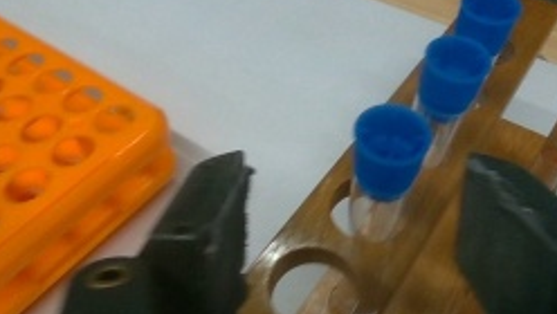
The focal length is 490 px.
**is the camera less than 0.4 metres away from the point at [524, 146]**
yes

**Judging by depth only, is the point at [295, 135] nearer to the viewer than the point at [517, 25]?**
no

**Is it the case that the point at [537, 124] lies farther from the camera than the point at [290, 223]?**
yes

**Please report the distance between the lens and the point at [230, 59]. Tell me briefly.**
Close to 0.32 metres.

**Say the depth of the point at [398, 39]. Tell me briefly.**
Maybe 0.33 metres.

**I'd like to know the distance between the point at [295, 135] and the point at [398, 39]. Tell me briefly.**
0.11 metres

